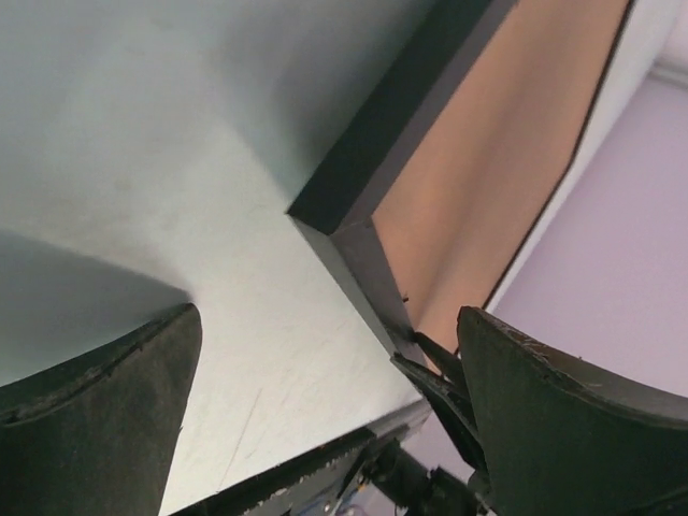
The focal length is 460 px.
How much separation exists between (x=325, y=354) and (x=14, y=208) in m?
0.204

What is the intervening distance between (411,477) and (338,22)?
0.578m

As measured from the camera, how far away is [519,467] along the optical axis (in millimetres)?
100

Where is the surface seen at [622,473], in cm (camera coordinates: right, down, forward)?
(3.9, 3.0, 6.6)

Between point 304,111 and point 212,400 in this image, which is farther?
point 212,400

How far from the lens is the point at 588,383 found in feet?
0.276

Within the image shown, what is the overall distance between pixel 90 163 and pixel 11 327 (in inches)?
1.64

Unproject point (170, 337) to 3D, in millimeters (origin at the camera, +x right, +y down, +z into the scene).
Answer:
(-48, 22, 125)

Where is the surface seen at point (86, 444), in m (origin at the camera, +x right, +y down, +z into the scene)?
(-0.047, 0.034, 0.082)

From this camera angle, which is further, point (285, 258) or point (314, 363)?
point (314, 363)

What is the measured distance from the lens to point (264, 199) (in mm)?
149

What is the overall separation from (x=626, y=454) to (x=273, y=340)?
0.525 ft

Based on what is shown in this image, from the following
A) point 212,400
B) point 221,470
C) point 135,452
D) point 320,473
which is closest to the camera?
point 135,452

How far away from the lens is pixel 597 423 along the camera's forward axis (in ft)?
0.236

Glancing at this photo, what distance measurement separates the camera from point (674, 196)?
0.814 m

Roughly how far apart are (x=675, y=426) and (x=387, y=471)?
59.4 centimetres

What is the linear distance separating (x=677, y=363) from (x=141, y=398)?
2.991 feet

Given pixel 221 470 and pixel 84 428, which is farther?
pixel 221 470

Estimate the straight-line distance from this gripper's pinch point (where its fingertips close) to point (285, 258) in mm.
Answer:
39

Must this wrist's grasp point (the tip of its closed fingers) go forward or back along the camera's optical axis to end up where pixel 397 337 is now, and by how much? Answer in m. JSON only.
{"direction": "forward", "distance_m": 0.091}

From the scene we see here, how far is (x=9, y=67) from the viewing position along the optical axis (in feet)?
0.247

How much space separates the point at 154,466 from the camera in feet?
0.370

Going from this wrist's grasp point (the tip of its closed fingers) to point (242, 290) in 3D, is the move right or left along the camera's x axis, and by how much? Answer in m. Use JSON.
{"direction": "left", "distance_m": 0.030}

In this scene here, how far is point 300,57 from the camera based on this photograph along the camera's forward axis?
129 mm

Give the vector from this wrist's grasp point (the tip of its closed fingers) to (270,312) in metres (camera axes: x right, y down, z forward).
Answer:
(-0.024, 0.004, 0.044)

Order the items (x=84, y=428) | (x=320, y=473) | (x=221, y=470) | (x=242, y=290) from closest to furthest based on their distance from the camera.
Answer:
(x=84, y=428) < (x=242, y=290) < (x=221, y=470) < (x=320, y=473)

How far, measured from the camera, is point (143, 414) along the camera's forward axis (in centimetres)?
10.7
